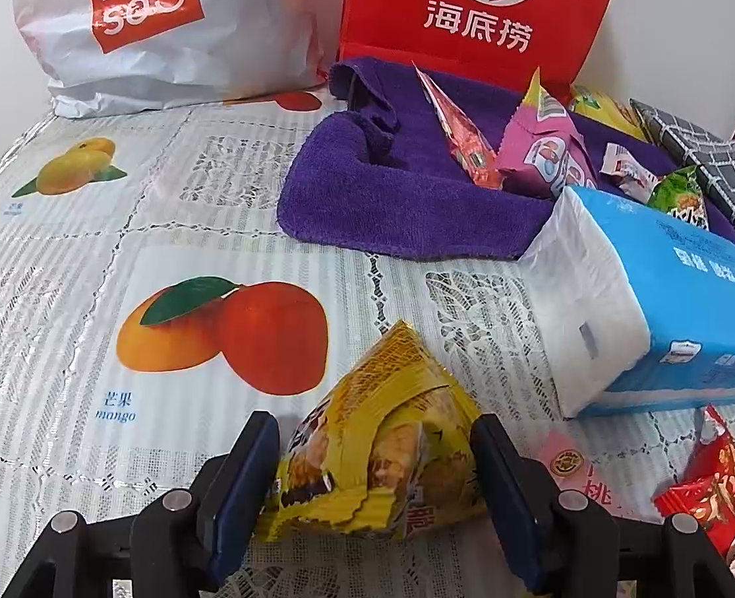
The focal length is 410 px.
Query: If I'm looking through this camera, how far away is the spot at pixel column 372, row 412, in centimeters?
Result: 8.8
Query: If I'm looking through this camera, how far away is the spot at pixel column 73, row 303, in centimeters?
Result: 14.0
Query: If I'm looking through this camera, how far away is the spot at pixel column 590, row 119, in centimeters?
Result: 32.9
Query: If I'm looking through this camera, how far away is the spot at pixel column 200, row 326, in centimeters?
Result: 14.4
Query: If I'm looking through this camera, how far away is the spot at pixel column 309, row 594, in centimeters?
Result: 8.9
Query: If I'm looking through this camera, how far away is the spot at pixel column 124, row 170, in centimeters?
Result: 20.7
